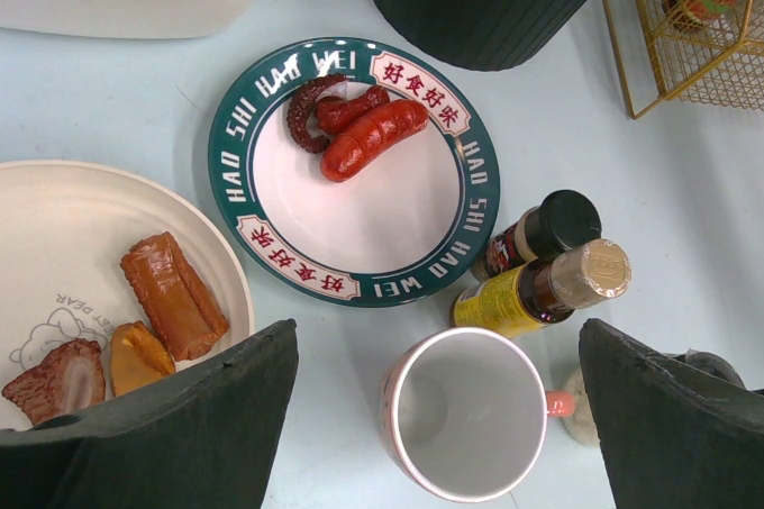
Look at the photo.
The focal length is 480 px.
> Distance check: which is closer to the gripper's fingertips, the pink-handled mug or the yellow-labelled bottle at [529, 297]?
[A] the pink-handled mug
[B] the yellow-labelled bottle
[B] the yellow-labelled bottle
> So, are my fingers currently right of the cream plate at [56, 214]?
[A] No
[B] Yes
[B] Yes
> which direction does the green-rimmed plate at [367, 241] need to be dragged to reach the cream plate at [56, 214], right or left?
[A] right
[B] left
[B] left
> The cream plate at [56, 214] remains still. In the picture, must the yellow-labelled bottle travel down or up to get to it?
[A] up
[B] down
[A] up
> Which way does the green-rimmed plate at [367, 241] have to go in the picture to reach the pink-handled mug? Up or down?
[A] down
[B] up
[A] down
